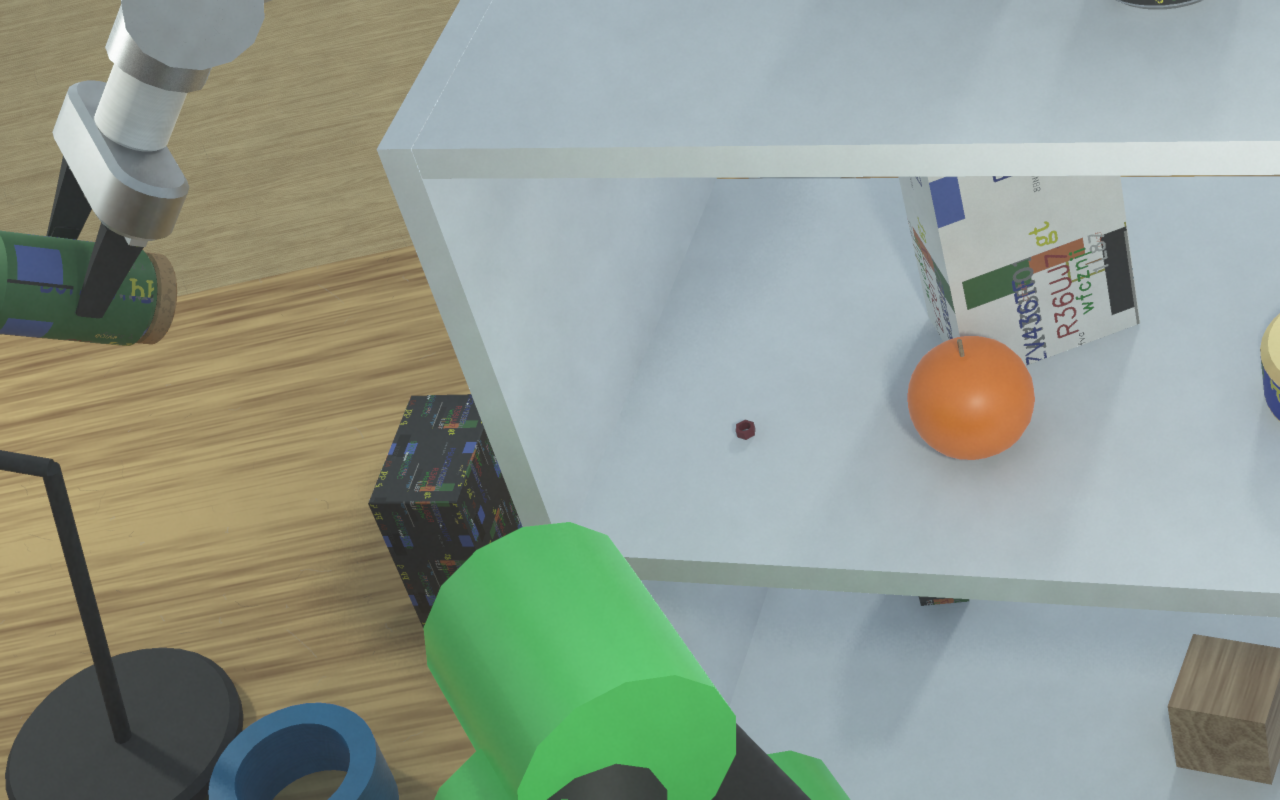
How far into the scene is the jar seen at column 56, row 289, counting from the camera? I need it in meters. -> 1.65
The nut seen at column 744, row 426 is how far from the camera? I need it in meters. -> 1.32
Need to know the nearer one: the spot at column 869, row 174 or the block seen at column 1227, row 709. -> spot at column 869, row 174
